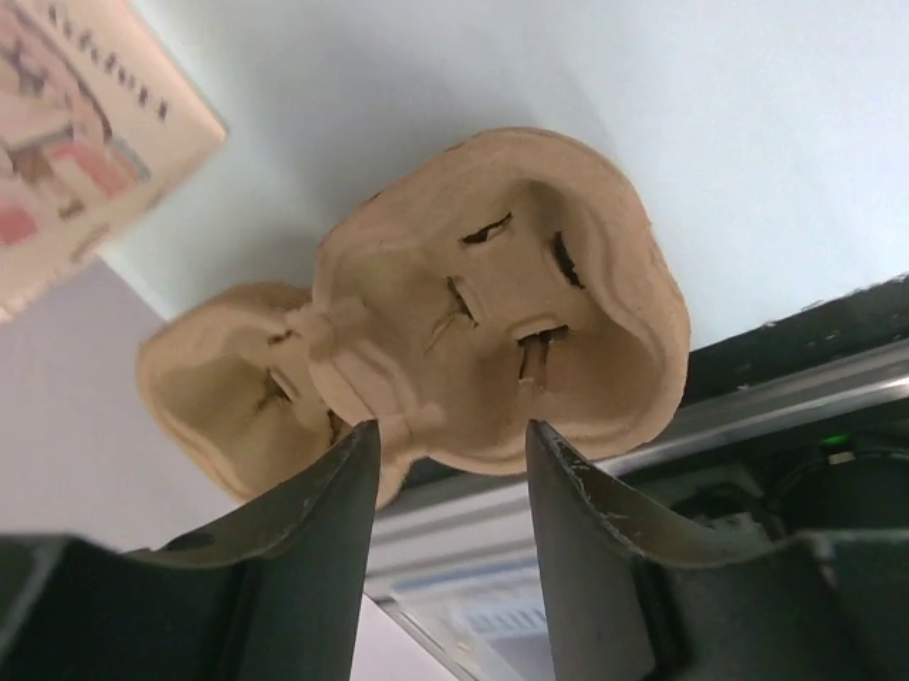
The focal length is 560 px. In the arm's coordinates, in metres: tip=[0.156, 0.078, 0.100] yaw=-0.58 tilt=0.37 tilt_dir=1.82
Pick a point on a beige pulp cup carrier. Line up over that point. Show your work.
Beige pulp cup carrier: pixel (497, 291)
Going straight down, the gripper lands at: (503, 289)
Gap right in the picture ≈ -0.003 m
Gap up in the picture ≈ -0.002 m
Picture right, in the arm's axes = (cos(yaw), sin(yaw)) = (cos(-0.58), sin(-0.58)) = (0.836, -0.548)
Picture up, in the arm's axes = (-sin(yaw), cos(yaw)) = (0.548, 0.836)
Move = gap right × picture right + gap up × picture up = -0.003 × (0.836, -0.548) + (-0.002) × (0.548, 0.836) = (-0.004, 0.000) m
Goal = tip + move = (0.156, 0.078) + (-0.004, 0.000) = (0.152, 0.078) m
Distance to move = √((-0.004)² + 0.000²) = 0.004 m
Lined up to begin with (within 0.02 m)? 0.004 < 0.02, so yes
